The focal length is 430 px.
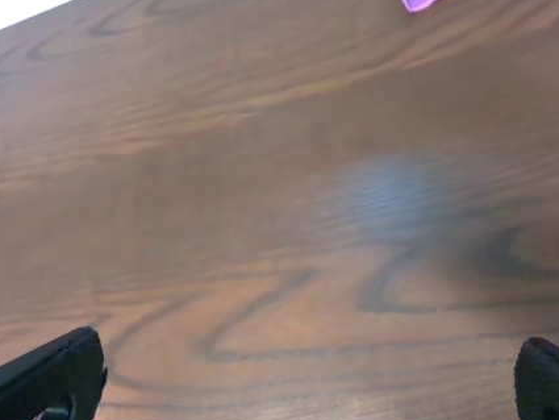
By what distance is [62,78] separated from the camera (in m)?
0.596

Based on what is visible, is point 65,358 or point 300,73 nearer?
point 65,358

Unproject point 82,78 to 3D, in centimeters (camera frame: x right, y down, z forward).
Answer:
(-25.9, -17.4, 57.9)

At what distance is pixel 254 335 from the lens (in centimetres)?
33.9

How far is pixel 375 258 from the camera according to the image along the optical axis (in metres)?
0.330

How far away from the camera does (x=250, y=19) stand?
1.686ft

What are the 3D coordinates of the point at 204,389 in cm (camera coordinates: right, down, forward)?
(-5.7, 13.9, 33.5)

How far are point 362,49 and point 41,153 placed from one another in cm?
40.2

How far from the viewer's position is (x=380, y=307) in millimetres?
312

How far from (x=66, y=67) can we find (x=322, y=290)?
0.496 meters

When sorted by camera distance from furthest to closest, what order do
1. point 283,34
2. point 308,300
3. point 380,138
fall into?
point 283,34 > point 380,138 > point 308,300

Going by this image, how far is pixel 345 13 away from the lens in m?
0.461

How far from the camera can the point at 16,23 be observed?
0.715 metres

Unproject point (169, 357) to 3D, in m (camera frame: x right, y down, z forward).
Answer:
(-0.090, 0.122, 0.357)

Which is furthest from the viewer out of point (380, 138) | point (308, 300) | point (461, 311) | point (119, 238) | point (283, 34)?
point (283, 34)

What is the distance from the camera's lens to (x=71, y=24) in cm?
65.2

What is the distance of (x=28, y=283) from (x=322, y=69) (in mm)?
373

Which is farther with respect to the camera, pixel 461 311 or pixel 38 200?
pixel 38 200

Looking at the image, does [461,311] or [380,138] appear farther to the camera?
[380,138]

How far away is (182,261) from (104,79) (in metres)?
0.303

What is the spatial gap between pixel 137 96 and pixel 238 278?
284 mm

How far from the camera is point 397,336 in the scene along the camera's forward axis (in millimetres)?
299

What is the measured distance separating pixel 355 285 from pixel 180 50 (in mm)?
373
